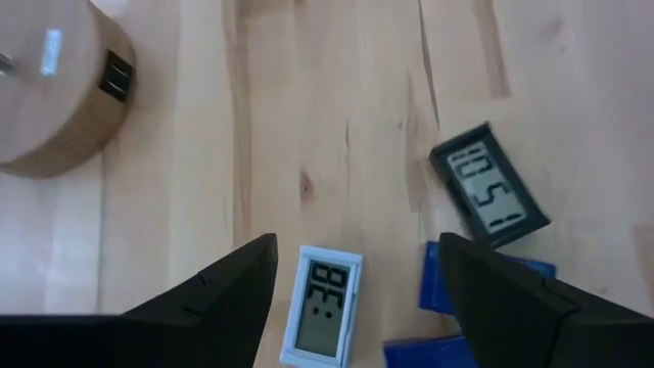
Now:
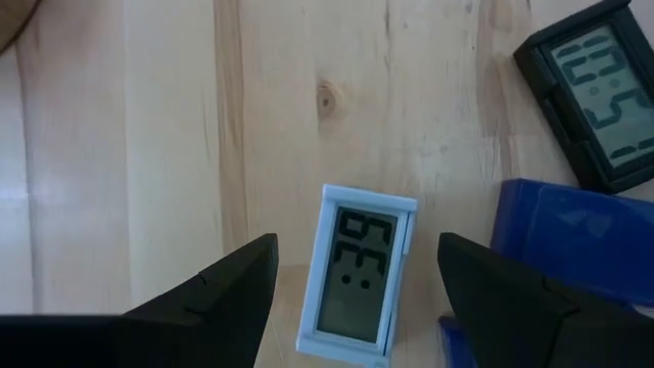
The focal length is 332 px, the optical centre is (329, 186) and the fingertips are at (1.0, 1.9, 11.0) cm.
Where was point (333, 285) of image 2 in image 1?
[307, 315]
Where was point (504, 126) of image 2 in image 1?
[426, 204]
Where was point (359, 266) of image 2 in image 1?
[325, 301]
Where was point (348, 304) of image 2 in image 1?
[317, 328]
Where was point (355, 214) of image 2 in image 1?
[322, 265]
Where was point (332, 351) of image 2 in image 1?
[305, 362]
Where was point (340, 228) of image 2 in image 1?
[312, 275]
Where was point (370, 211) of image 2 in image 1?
[332, 263]
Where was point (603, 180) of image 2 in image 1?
[484, 242]
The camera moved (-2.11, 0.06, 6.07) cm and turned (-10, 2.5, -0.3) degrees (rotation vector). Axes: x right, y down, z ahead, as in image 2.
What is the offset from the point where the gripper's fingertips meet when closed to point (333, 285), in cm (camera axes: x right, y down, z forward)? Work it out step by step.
In image 1: (307, 315)
Lens distortion: small
With the camera's turn undone = (307, 315) rotated by (10, -2.5, 0.3) degrees = (293, 252)
Parallax in x = 293 − 333 = -40 px
Pixels from centre = 293 − 329 = -36 px
Depth = (focal length × move right − pixels from centre × move ahead) ÷ parallax = (332 × (-2.11) − (-36) × 6.07) ÷ (-40) = (-700.52 − (-218.52)) ÷ (-40) = -482 ÷ (-40) = 12.1 cm
Right of the camera = (x − centre x) × depth ÷ focal length = (333 − 329) × 12.1 ÷ 332 = 0.1 cm
Down from the camera = (y − centre y) × depth ÷ focal length = (285 − 186) × 12.1 ÷ 332 = 3.6 cm
Offset = (right, down, depth) − fingertips = (0.1, 3.6, 12.1) − (1.0, 1.9, 11.0) = (-0.9, 1.7, 1.1) cm
Between the fingers? no
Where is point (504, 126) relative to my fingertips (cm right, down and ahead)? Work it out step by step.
In image 1: (426, 204)
Lens distortion: small
With the camera's turn undone = (426, 204) rotated by (10, -2.5, 0.3) degrees = (411, 146)
Parallax in x = 411 − 504 = -93 px
Pixels from centre = 411 − 329 = 82 px
Depth = (focal length × move right − pixels from centre × move ahead) ÷ parallax = (332 × (-2.11) − 82 × 6.07) ÷ (-93) = (-700.52 − 497.74) ÷ (-93) = -1198.26 ÷ (-93) = 12.9 cm
Right of the camera = (x − centre x) × depth ÷ focal length = (504 − 329) × 12.9 ÷ 332 = 6.8 cm
Down from the camera = (y − centre y) × depth ÷ focal length = (126 − 186) × 12.9 ÷ 332 = -2.3 cm
Offset = (right, down, depth) − fingertips = (6.8, -2.3, 12.9) − (1.0, 1.9, 11.0) = (5.8, -4.2, 1.9) cm
Between the fingers? no
